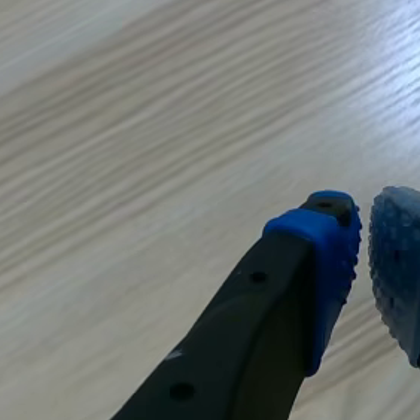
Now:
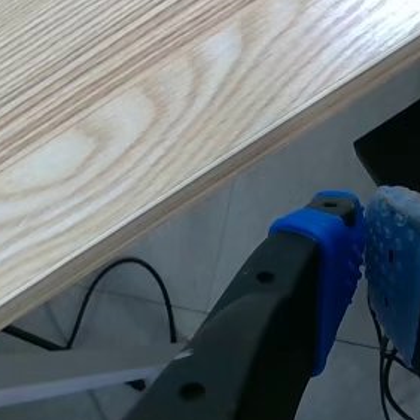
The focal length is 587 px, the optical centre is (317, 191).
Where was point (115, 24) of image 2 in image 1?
hidden
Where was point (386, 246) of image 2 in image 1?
on the gripper
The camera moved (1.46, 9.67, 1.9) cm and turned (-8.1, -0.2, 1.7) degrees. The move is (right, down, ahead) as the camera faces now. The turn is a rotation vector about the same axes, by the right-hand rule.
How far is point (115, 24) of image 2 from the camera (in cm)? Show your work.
Match in image 1: hidden, so can't triangulate
Depth ≈ 17.7 cm
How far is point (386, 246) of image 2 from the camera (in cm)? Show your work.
Match in image 1: it moves with the camera, so can't triangulate
Depth ≈ 11.8 cm
